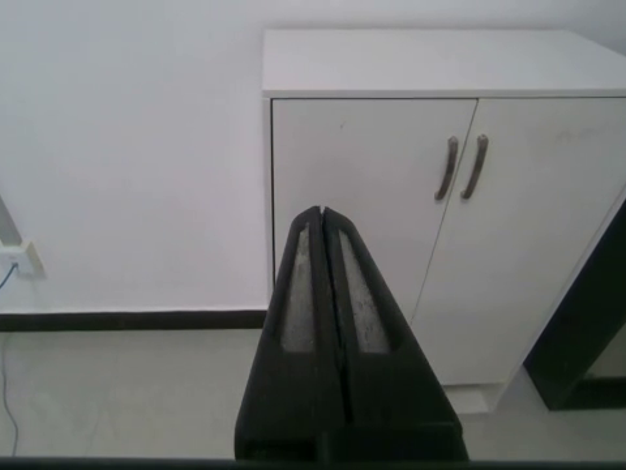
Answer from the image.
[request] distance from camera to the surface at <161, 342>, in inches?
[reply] 44.3 inches.
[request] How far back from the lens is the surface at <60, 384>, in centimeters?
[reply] Close to 102.9 centimeters.
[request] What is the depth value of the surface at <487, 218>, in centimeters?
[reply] About 64.4 centimeters from the camera.
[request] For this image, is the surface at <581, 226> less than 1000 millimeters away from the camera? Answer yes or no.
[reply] Yes
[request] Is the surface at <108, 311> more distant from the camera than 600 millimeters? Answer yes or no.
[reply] Yes
